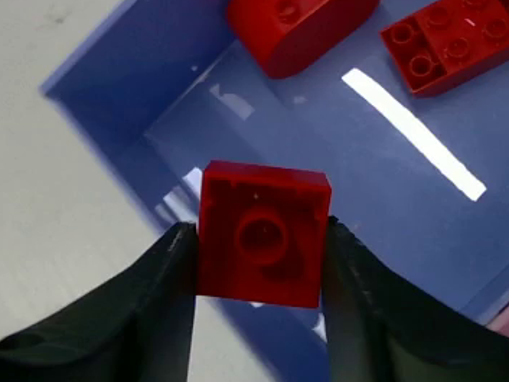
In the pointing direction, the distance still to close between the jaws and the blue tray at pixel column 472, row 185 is 6 cm.
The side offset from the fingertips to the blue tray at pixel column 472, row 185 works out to 9 cm right.
